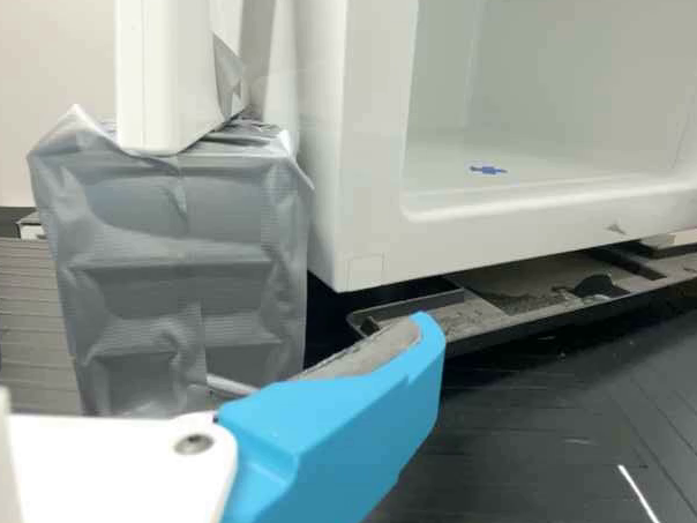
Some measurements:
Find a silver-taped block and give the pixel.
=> (174,274)
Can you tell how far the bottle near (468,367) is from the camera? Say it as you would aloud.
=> Not in view.
